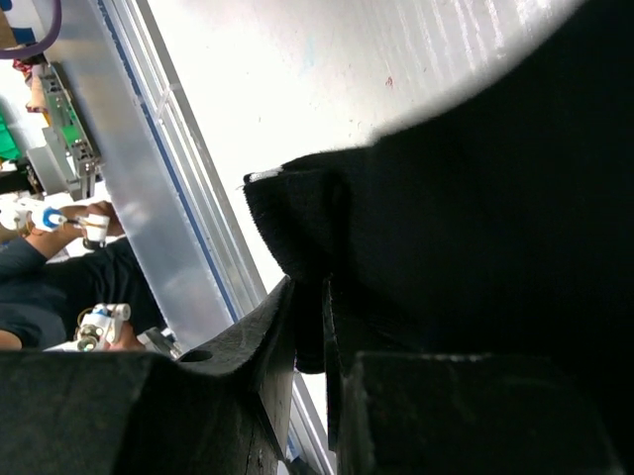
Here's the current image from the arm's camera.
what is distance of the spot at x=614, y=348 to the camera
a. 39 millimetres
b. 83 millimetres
b
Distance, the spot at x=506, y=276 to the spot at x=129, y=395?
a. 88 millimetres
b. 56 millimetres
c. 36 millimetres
a
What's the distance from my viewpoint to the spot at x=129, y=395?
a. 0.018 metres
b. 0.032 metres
b
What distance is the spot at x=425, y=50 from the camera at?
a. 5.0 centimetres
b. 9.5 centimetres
b
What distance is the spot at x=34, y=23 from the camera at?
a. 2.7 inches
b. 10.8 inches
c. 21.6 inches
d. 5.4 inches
c
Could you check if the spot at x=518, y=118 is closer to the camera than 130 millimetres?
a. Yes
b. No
a
